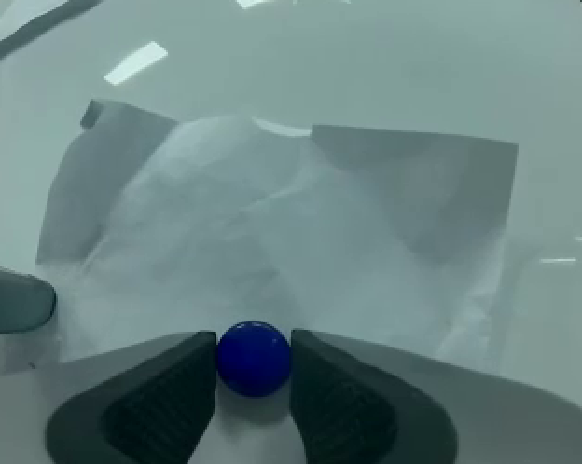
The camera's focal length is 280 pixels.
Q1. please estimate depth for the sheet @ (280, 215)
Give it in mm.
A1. 115 millimeters

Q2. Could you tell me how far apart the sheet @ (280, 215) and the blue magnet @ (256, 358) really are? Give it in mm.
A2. 57 millimeters

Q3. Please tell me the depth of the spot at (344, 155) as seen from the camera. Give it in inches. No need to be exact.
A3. 5 inches

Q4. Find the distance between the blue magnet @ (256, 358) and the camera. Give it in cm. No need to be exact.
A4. 10 centimeters

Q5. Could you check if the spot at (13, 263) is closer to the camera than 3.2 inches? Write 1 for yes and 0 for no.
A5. 0

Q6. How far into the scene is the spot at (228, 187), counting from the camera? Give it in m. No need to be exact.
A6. 0.12 meters

